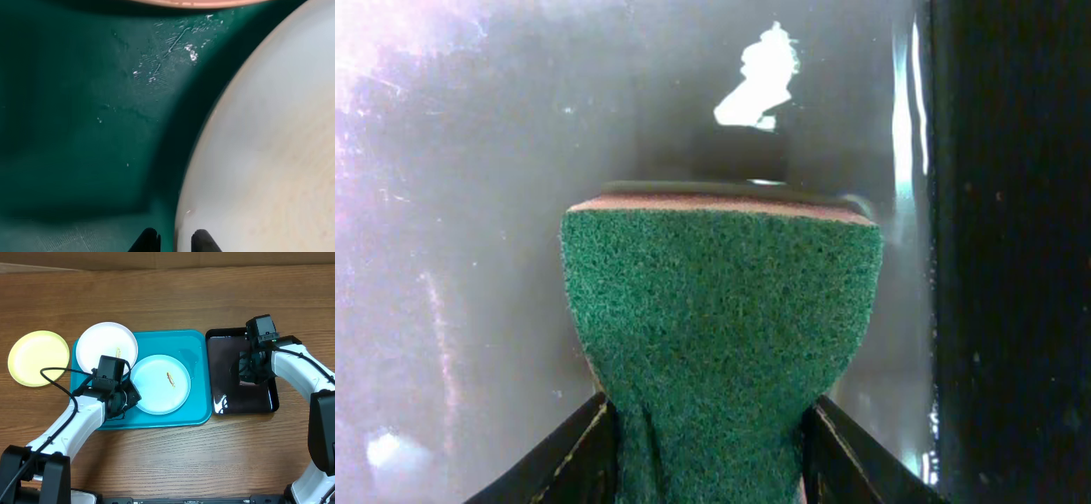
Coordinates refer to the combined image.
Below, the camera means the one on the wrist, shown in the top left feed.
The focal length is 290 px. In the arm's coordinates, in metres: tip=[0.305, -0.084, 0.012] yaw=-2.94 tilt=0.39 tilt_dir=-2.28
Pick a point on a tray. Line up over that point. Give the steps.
Tray: at (25, 114)
Going straight down, the gripper lands at: (160, 220)
Gap right in the picture ≈ -0.044 m
Gap up in the picture ≈ 0.042 m
Picture right, in the arm's axes = (cos(yaw), sin(yaw)) = (cos(-2.94), sin(-2.94)) = (-0.980, -0.200)
Picture up, in the arm's axes = (-sin(yaw), cos(yaw)) = (0.200, -0.980)
Move = gap right × picture right + gap up × picture up = -0.044 × (-0.980, -0.200) + 0.042 × (0.200, -0.980) = (0.052, -0.032) m
Target = tip + move = (0.305, -0.084) + (0.052, -0.032) = (0.357, -0.116) m
Distance to move = √(0.052² + (-0.032)²) = 0.061 m
Lined up to begin with (within 0.02 m)? 0.061 ≥ 0.02, so no
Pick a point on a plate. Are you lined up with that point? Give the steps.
Plate: at (317, 158)
Going straight down, the gripper lands at: (160, 220)
Gap right in the picture ≈ 0.069 m
Gap up in the picture ≈ 0.021 m
Picture right, in the arm's axes = (cos(yaw), sin(yaw)) = (cos(-2.94), sin(-2.94)) = (-0.980, -0.200)
Picture up, in the arm's axes = (-sin(yaw), cos(yaw)) = (0.200, -0.980)
Move = gap right × picture right + gap up × picture up = 0.069 × (-0.980, -0.200) + 0.021 × (0.200, -0.980) = (-0.063, -0.034) m
Target = tip + move = (0.305, -0.084) + (-0.063, -0.034) = (0.242, -0.118) m
Distance to move = √((-0.063)² + (-0.034)²) = 0.072 m
Lined up (within 0.02 m)? 0.072 ≥ 0.02, so no
